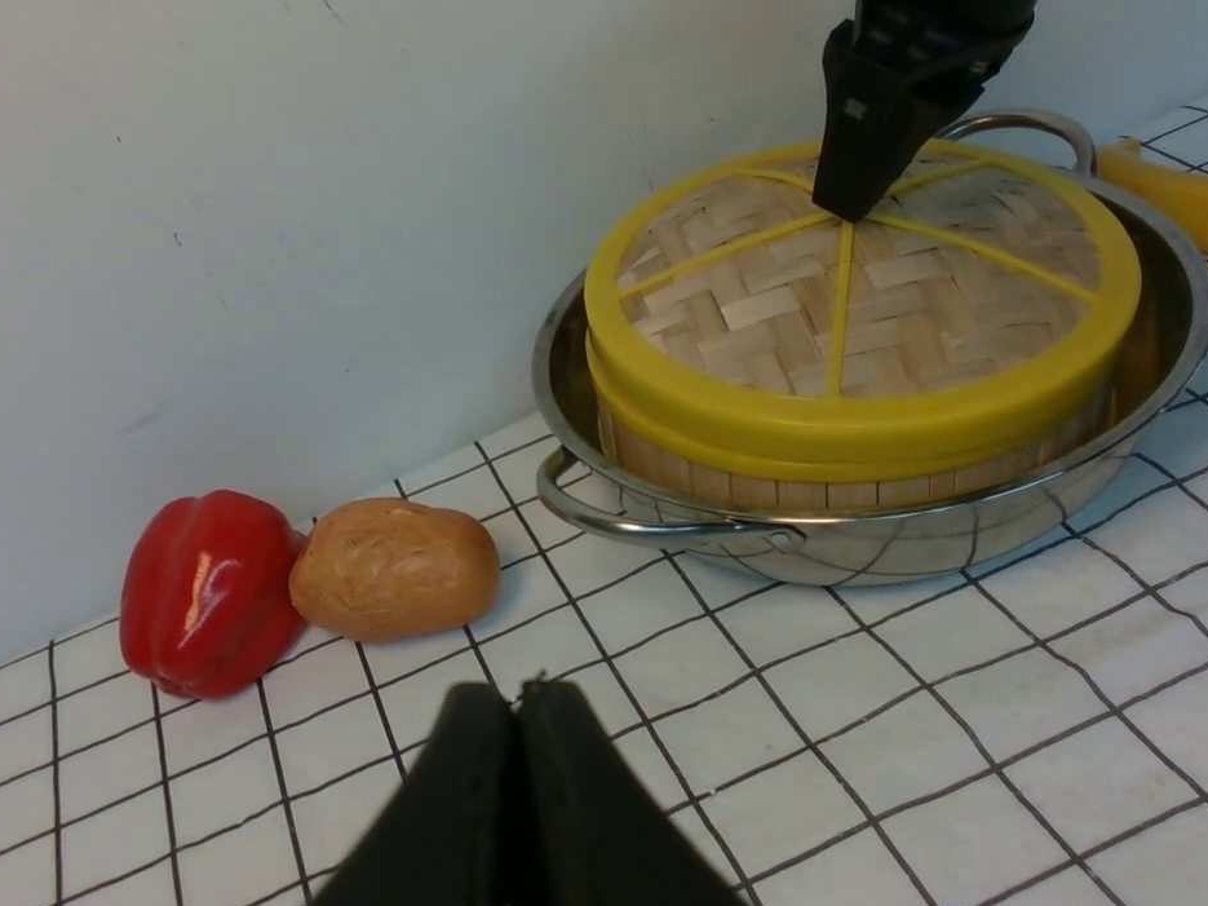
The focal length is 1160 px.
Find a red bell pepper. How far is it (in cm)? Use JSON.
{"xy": [209, 618], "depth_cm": 50.4}
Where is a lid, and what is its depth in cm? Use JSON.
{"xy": [830, 350], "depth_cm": 45.6}
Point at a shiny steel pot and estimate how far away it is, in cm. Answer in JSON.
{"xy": [871, 547], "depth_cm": 43.9}
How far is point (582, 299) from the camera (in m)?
0.57
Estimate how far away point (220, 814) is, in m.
0.48
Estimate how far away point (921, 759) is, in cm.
40.8
